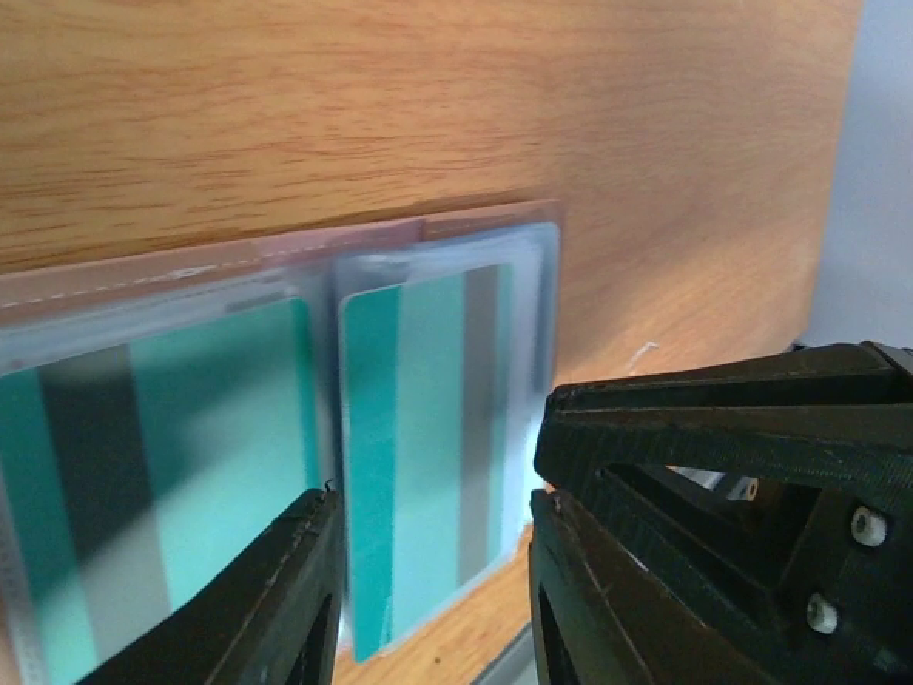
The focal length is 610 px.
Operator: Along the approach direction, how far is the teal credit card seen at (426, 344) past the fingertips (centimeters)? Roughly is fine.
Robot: 5
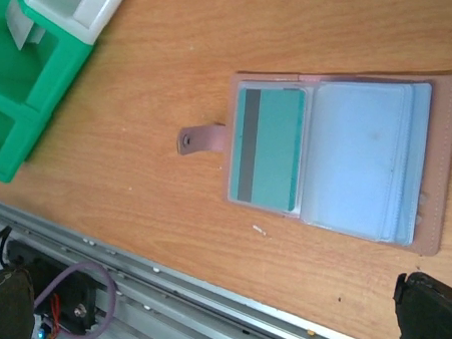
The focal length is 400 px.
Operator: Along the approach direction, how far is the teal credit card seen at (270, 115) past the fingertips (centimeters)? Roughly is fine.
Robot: 20
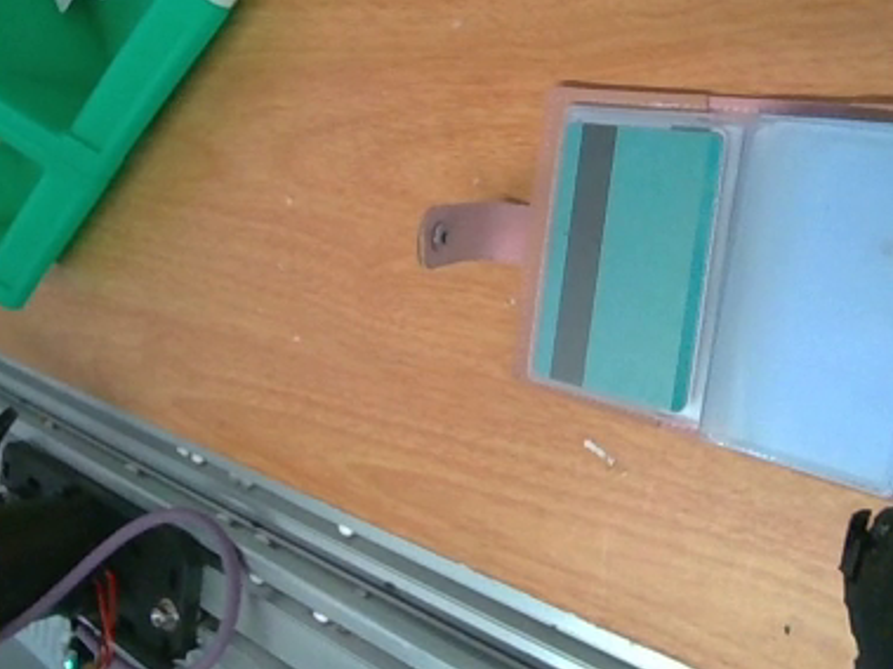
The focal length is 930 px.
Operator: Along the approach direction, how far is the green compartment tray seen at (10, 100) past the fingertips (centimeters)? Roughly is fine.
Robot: 35
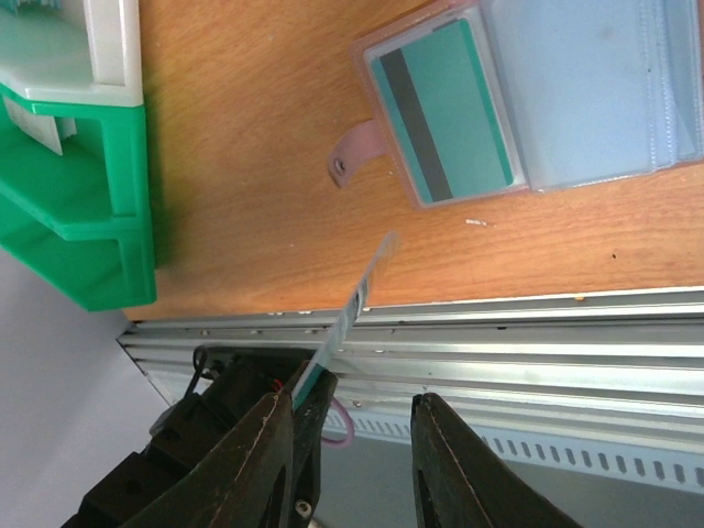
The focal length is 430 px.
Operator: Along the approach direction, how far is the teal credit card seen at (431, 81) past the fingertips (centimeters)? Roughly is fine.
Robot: 16
